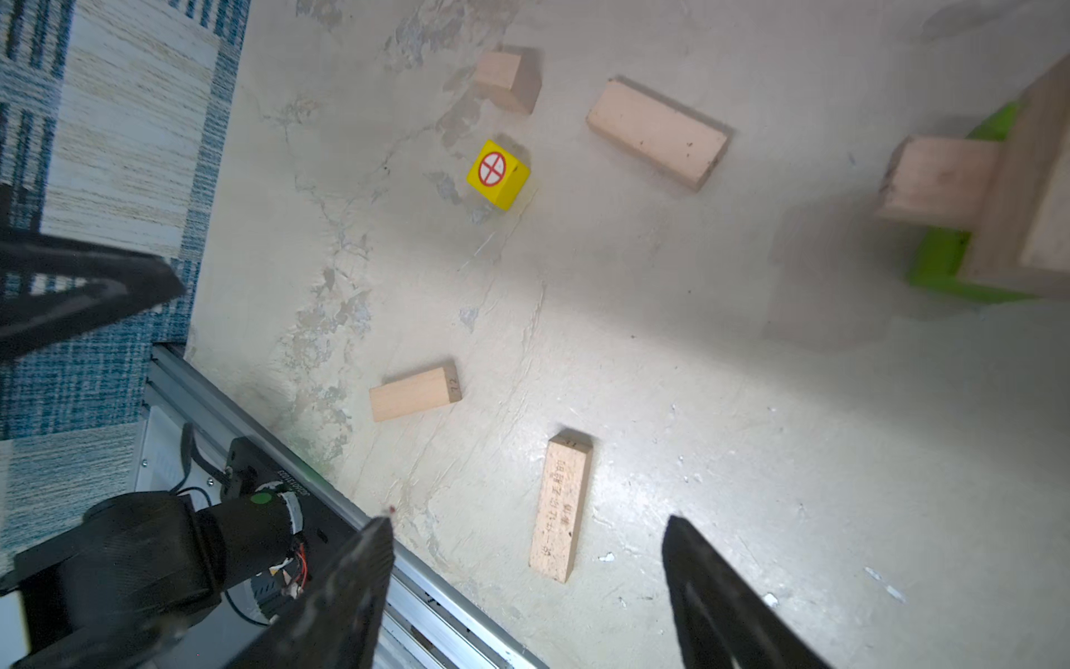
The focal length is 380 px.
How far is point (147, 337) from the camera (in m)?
0.480
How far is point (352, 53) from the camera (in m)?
0.329
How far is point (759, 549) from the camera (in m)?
0.191
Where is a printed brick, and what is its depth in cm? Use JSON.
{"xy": [561, 505], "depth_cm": 22.3}
